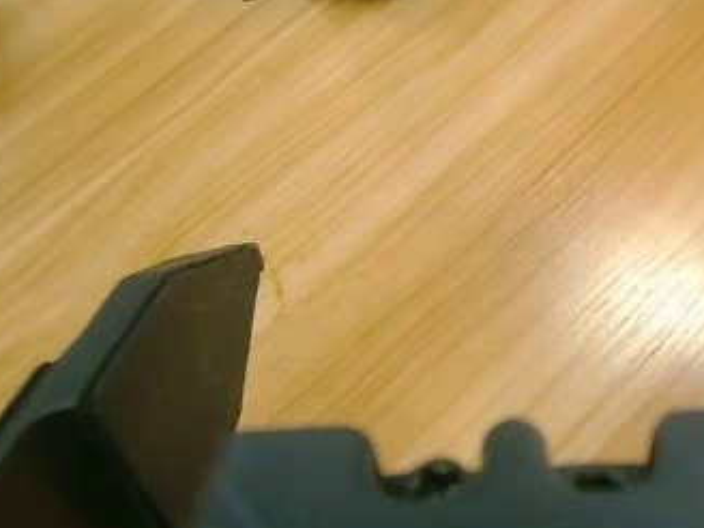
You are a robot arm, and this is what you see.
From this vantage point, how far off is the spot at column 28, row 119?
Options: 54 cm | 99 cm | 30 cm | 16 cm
30 cm

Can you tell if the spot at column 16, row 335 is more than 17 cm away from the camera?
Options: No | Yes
Yes

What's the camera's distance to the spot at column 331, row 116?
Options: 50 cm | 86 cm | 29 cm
29 cm

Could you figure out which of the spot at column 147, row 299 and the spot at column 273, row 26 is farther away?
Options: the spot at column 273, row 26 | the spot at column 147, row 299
the spot at column 273, row 26

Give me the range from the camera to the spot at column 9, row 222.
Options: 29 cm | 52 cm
29 cm

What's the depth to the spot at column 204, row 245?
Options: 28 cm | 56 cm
28 cm

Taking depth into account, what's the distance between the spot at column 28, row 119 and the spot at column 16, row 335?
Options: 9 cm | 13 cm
9 cm

